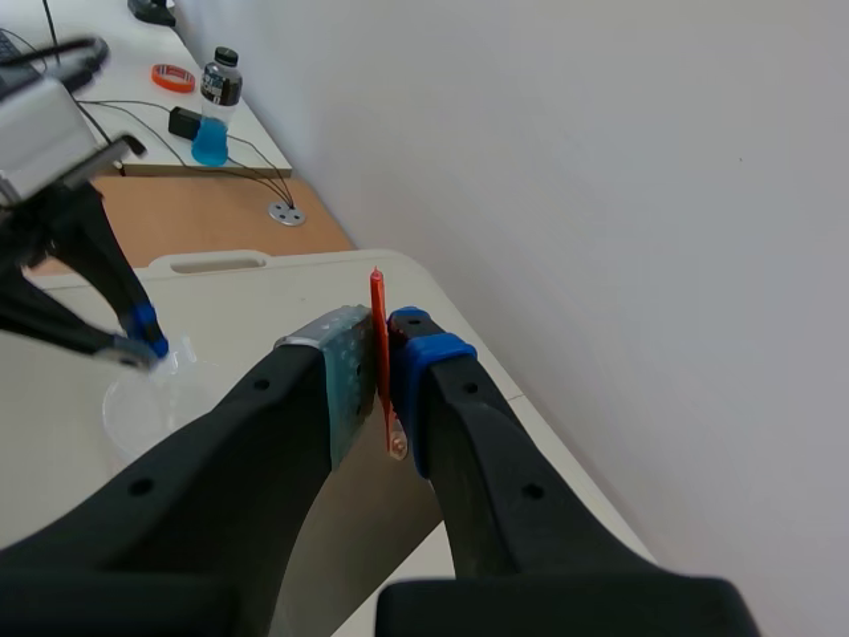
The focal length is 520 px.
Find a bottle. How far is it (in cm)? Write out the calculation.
Location: (222, 78)
Edge pixels: (205, 165), (229, 48)
Apparent size = √((229 − 205)² + (165 − 48)²) = 119 px
Real size ≈ 22.8 cm
Depth = focal length × real size / apparent size = 520 × 22.8 / 119 = 99.6 cm
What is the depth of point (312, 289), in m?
0.610
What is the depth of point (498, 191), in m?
0.779
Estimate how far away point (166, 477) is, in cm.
6.5
